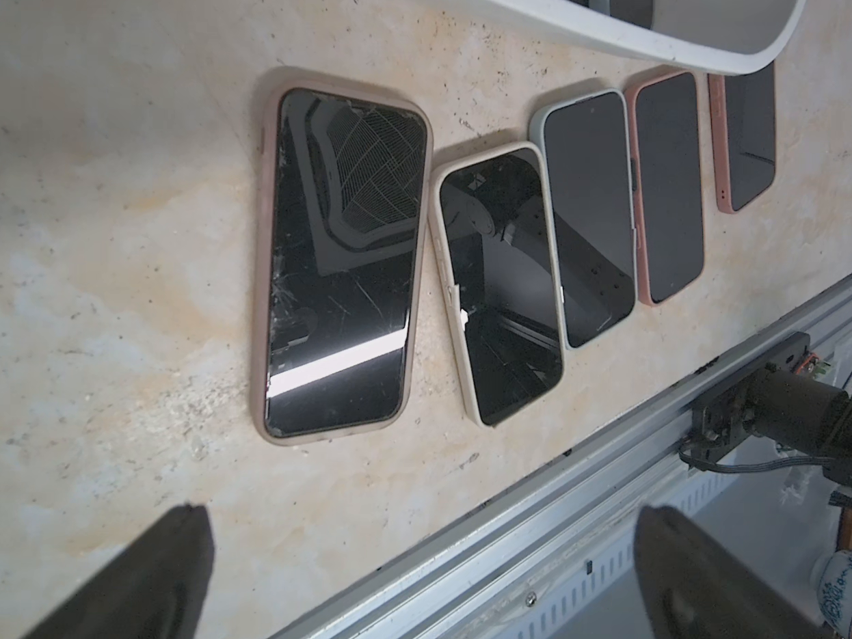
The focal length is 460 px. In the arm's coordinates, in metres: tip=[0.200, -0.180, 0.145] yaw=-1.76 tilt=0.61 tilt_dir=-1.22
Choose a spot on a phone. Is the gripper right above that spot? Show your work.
Phone: pixel (345, 154)
Where the gripper would land: (259, 334)
Error right in the picture ≈ 0.041 m
Error up in the picture ≈ 0.074 m
Picture right, in the arm's axes = (cos(yaw), sin(yaw)) = (cos(-1.76), sin(-1.76)) = (-0.188, -0.982)
Picture up, in the arm's axes = (-sin(yaw), cos(yaw)) = (0.982, -0.188)
Move = error right × picture right + error up × picture up = 0.041 × (-0.188, -0.982) + 0.074 × (0.982, -0.188) = (0.065, -0.054) m
Target = tip + move = (0.200, -0.180) + (0.065, -0.054) = (0.265, -0.234) m
Length of the move = √(0.065² + (-0.054)²) = 0.085 m
Lined up (within 0.02 m)? 0.085 ≥ 0.02, so no
